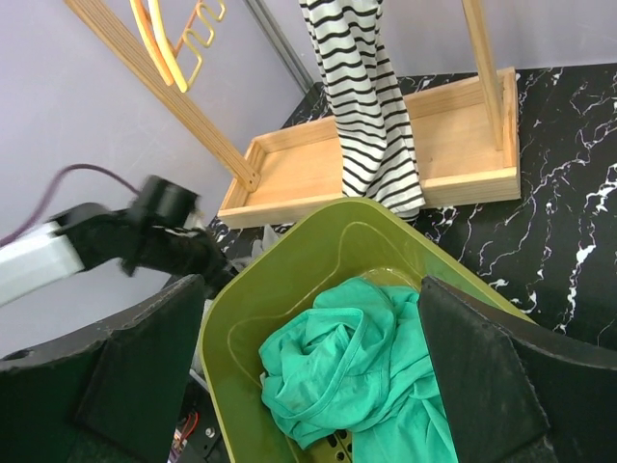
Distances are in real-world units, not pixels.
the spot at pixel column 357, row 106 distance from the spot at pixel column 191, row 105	0.374 m
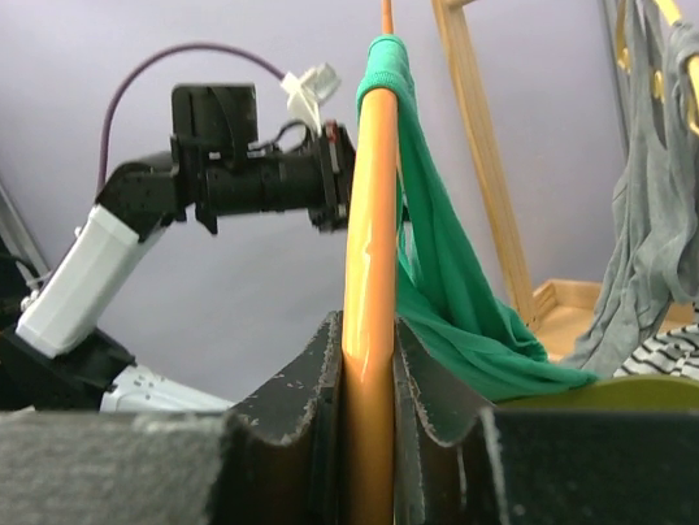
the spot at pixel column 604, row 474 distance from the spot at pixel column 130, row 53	0.800 m
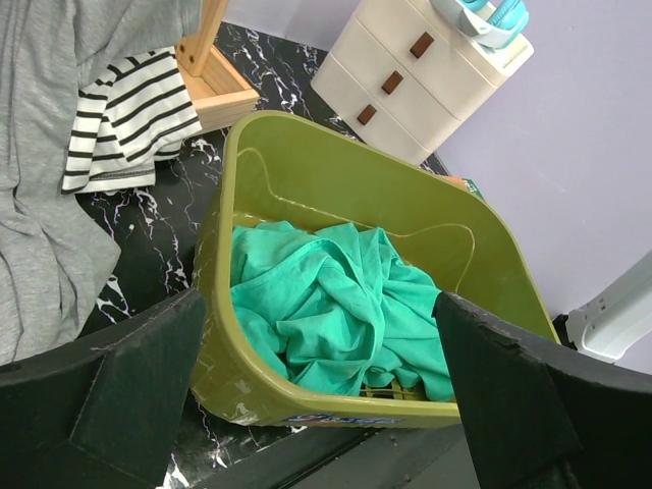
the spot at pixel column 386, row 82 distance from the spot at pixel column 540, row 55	0.377 m
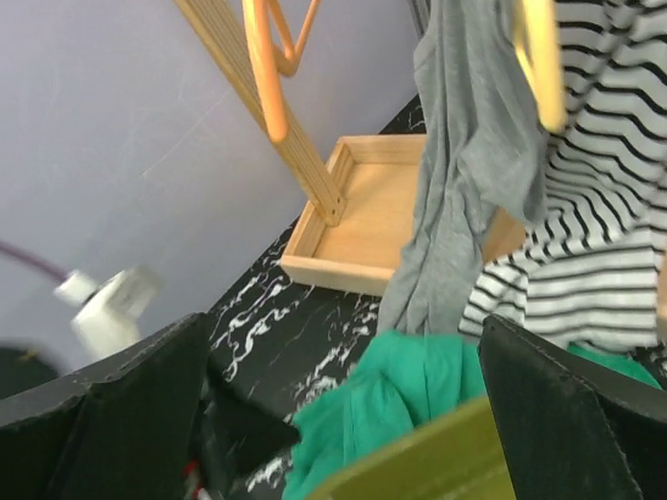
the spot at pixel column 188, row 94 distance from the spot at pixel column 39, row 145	0.176 m
